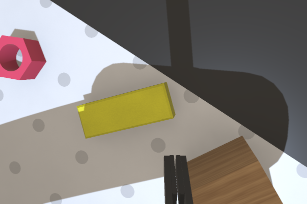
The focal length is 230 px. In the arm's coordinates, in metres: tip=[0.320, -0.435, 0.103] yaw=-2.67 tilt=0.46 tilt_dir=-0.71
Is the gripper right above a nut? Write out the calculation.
Nut: pixel (9, 61)
Where the gripper would land: (180, 136)
Error right in the image ≈ -0.140 m
Error up in the image ≈ 0.058 m
Image right, in the arm's axes = (cos(yaw), sin(yaw)) = (cos(-2.67), sin(-2.67)) = (-0.891, -0.454)
Image up, in the arm's axes = (-sin(yaw), cos(yaw)) = (0.454, -0.891)
Move = error right × image right + error up × image up = -0.140 × (-0.891, -0.454) + 0.058 × (0.454, -0.891) = (0.151, 0.012) m
Target = tip + move = (0.320, -0.435) + (0.151, 0.012) = (0.471, -0.423) m
Length of the move = √(0.151² + 0.012²) = 0.151 m
Lined up (within 0.02 m)? 0.151 ≥ 0.02, so no
